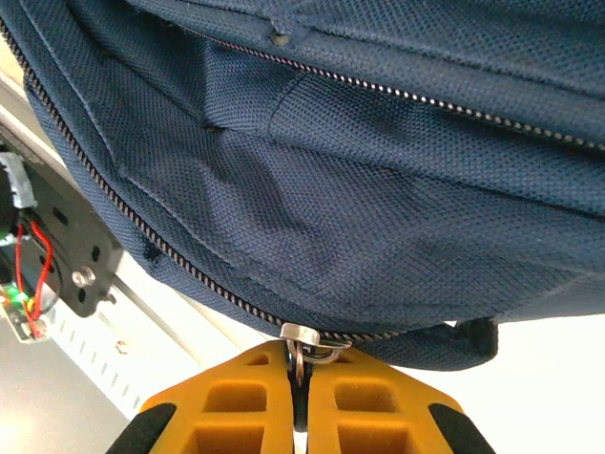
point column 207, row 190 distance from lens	98 millimetres
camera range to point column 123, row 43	104 millimetres
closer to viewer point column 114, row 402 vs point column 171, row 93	point column 171, row 93
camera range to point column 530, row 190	72 millimetres
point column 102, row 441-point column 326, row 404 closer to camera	point column 326, row 404
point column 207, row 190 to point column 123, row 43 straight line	49 millimetres
